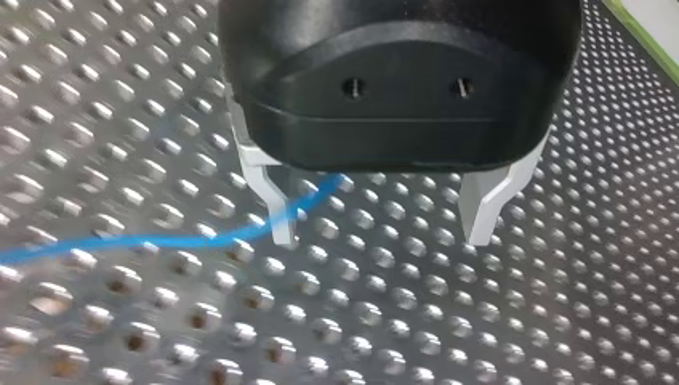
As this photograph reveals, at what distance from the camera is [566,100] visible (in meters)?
0.368

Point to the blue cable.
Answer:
(160, 239)

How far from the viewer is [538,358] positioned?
8.55 inches

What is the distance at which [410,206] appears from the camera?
232mm

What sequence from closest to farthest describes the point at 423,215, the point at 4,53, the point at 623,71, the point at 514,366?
1. the point at 4,53
2. the point at 514,366
3. the point at 423,215
4. the point at 623,71

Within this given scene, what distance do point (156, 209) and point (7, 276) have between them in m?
0.048

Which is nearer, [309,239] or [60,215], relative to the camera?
[60,215]

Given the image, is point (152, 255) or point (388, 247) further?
point (388, 247)

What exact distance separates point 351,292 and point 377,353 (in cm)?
2.5

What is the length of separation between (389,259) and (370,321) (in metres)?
0.031

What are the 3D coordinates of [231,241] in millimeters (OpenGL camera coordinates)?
(-42, -12, -180)

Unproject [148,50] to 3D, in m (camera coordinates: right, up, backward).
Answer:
(-0.085, 0.068, -0.211)

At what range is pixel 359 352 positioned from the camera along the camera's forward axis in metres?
0.179

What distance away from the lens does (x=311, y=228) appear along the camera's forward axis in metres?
0.199

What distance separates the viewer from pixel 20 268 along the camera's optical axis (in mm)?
144

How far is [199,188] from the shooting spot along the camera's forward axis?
0.609 feet

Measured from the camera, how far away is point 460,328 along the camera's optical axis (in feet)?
0.676

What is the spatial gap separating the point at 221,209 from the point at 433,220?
0.102 meters
